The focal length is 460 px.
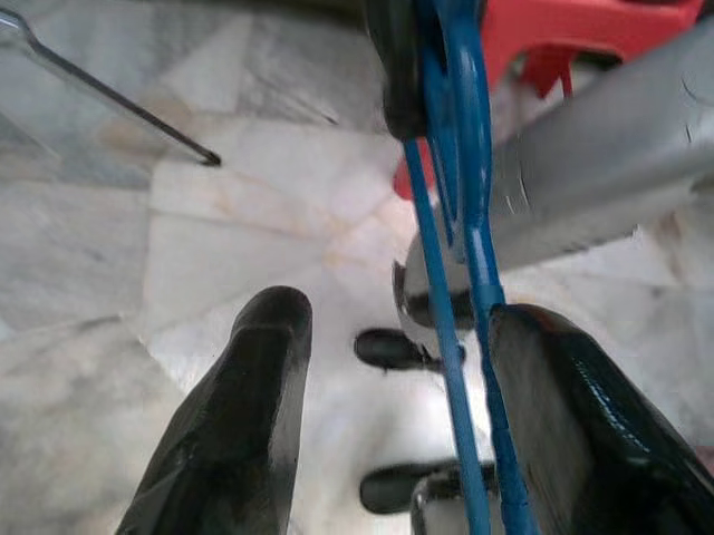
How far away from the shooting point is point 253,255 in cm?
82.6

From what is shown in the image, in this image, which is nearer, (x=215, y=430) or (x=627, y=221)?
(x=215, y=430)

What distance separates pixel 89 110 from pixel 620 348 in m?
1.14

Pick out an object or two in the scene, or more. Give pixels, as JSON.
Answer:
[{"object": "blue wires", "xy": [483, 274]}]

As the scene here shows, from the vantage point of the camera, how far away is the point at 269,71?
0.97 meters

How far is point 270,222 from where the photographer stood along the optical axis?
851 mm

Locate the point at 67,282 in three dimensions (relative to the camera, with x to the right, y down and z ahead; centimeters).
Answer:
(-50.8, 2.5, 78.6)

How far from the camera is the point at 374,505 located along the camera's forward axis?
683mm

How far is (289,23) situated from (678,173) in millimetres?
989

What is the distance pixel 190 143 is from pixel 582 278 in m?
0.79

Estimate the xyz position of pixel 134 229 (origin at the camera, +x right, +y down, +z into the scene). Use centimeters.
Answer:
(-41.2, -7.1, 82.8)

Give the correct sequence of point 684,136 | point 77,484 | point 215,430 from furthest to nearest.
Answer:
point 77,484 > point 684,136 > point 215,430

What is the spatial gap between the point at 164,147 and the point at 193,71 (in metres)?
0.19

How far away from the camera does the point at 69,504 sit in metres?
0.68

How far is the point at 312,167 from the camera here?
89.9cm

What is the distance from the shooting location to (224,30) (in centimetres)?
99.7

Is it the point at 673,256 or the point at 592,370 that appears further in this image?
the point at 673,256

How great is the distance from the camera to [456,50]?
110 mm
